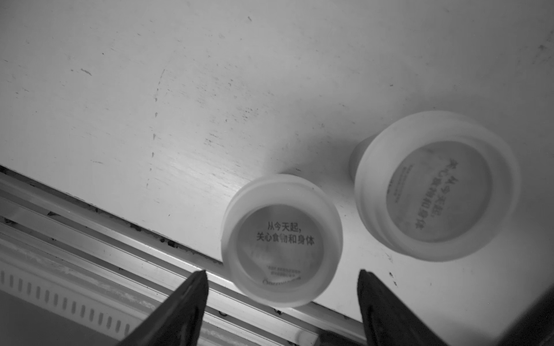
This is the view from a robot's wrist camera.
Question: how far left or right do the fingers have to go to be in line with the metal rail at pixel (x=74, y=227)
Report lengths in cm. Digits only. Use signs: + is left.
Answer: +21.7

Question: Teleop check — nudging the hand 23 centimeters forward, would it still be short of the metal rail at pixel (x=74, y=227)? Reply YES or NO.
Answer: NO

